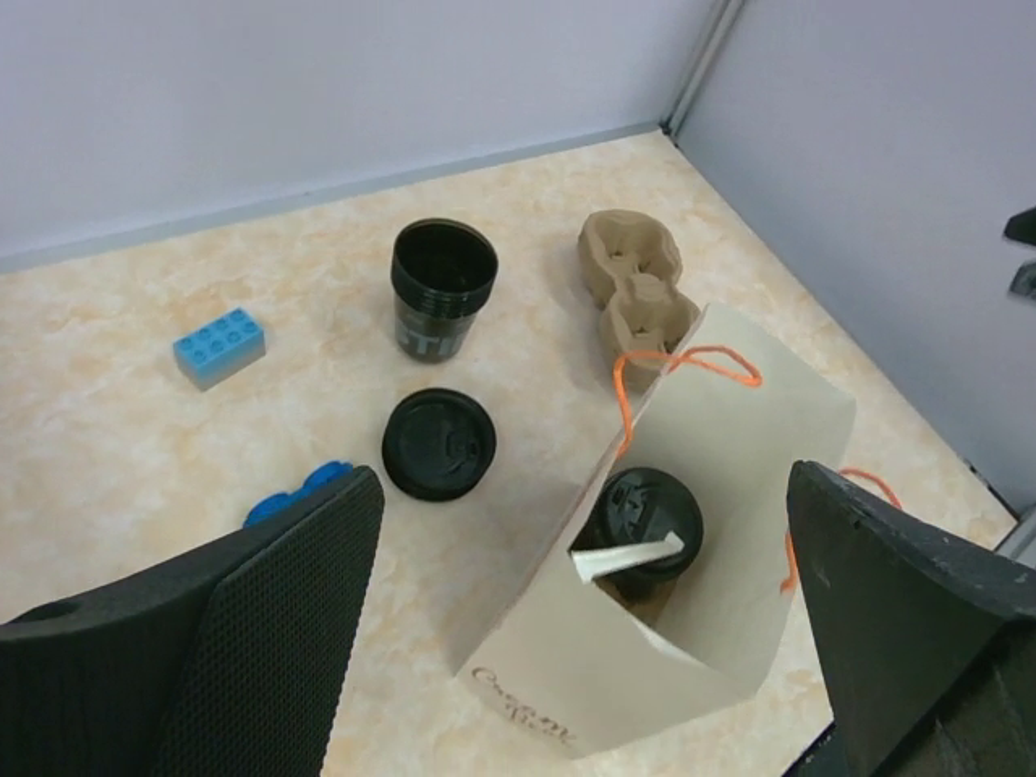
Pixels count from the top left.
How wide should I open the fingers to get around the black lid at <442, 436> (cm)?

~9.3 centimetres.

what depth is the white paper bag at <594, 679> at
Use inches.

~15.2 inches.

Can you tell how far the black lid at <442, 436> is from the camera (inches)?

~23.6 inches.

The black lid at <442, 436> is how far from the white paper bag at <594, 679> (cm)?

~27.5 centimetres.

